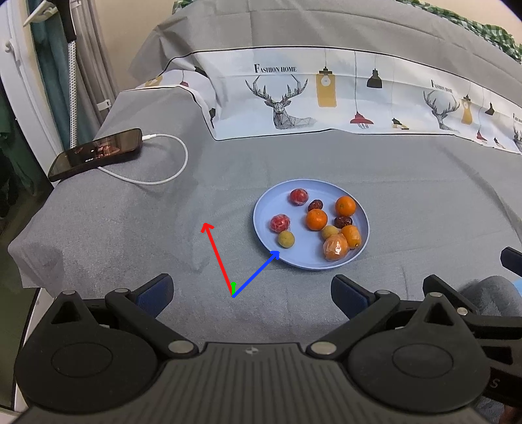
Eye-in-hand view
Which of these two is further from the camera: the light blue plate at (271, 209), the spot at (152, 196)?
light blue plate at (271, 209)
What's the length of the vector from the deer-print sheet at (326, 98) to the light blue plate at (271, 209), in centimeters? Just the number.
46.7
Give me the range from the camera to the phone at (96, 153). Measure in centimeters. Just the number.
29.6
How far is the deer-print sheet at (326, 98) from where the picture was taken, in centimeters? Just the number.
66.3
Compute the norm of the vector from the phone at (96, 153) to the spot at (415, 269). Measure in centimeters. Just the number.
53.7
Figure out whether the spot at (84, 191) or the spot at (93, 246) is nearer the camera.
spot at (93, 246)
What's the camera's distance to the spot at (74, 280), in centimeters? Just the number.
19.8
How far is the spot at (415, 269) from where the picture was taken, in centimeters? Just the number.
33.5
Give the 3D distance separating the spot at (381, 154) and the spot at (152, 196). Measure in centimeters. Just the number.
53.8
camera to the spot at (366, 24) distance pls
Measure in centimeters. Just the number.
50.3
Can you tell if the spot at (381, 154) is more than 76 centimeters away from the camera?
No.
